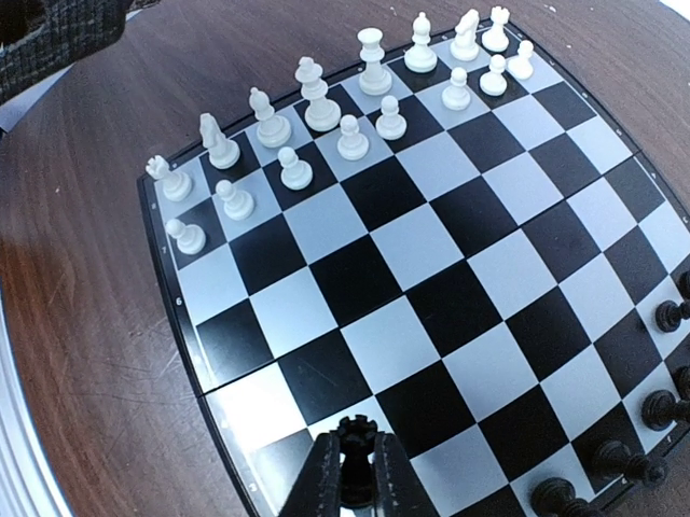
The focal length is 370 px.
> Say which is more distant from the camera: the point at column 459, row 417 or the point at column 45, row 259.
point at column 45, row 259
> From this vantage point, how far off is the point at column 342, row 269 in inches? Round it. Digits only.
6
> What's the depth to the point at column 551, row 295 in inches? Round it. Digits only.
6
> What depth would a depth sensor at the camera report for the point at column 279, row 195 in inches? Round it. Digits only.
7
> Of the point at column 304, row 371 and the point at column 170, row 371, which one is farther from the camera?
point at column 170, row 371
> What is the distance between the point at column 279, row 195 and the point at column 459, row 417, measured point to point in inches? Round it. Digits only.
5
